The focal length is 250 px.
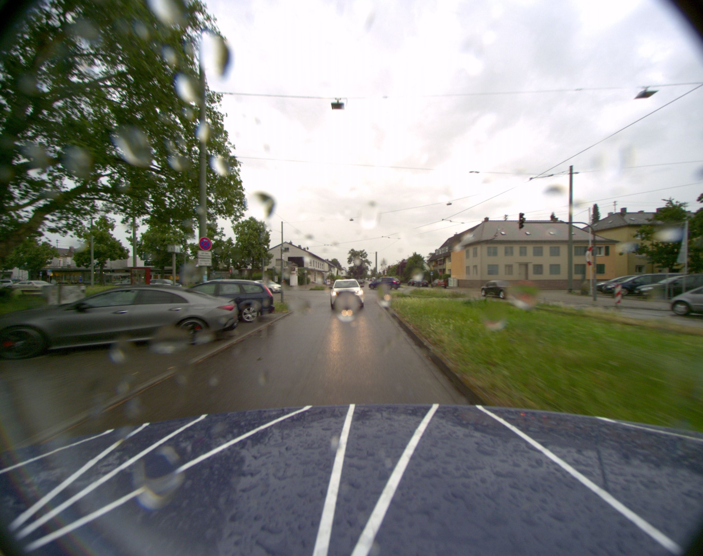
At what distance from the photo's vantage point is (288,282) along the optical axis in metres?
49.2

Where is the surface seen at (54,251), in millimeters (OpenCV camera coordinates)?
(-56911, -5604, 47064)

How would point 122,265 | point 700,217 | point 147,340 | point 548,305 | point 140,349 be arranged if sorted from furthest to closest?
point 122,265
point 700,217
point 548,305
point 140,349
point 147,340

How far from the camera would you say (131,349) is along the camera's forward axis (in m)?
5.35

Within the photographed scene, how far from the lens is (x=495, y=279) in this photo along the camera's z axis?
1417 inches

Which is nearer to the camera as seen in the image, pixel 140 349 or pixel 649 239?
pixel 140 349

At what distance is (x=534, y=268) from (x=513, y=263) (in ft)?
10.0

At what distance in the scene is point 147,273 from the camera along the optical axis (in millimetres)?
17904

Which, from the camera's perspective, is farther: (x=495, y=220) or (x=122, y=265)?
(x=122, y=265)

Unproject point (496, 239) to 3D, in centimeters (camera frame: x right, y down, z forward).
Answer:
(2101, -604, 3605)

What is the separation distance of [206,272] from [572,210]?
58412 mm

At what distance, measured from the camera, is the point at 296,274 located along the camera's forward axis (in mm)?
44728

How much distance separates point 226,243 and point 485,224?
44.6 m

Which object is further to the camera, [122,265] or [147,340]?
[122,265]

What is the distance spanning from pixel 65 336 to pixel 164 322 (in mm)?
1607

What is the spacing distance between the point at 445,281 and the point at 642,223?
31636 millimetres

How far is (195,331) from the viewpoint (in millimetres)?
5887

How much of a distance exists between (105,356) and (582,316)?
14480mm

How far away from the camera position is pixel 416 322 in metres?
7.45

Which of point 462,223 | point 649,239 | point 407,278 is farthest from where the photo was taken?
point 407,278

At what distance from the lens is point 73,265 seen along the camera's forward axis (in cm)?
5213

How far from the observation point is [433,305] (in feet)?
38.1

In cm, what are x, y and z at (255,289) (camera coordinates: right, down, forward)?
(-362, 31, 916)
